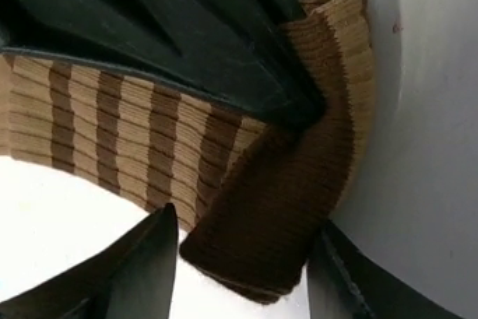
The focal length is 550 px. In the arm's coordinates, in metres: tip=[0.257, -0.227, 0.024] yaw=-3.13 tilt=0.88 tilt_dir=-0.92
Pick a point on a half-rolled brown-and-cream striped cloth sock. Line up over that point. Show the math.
Half-rolled brown-and-cream striped cloth sock: at (252, 186)
Going straight down, the gripper lands at: (241, 223)
Error right in the image ≈ 0.007 m
Error up in the image ≈ 0.012 m
Image right, in the arm's axes = (cos(yaw), sin(yaw)) = (cos(-3.13), sin(-3.13)) = (-1.000, -0.012)
Image up, in the arm's axes = (-sin(yaw), cos(yaw)) = (0.012, -1.000)
Move = error right × image right + error up × image up = 0.007 × (-1.000, -0.012) + 0.012 × (0.012, -1.000) = (-0.007, -0.012) m
Goal = tip + move = (0.257, -0.227) + (-0.007, -0.012) = (0.250, -0.239) m
Length of the move = √((-0.007)² + (-0.012)²) = 0.014 m
Already lined up (within 0.02 m)? 0.014 < 0.02, so yes
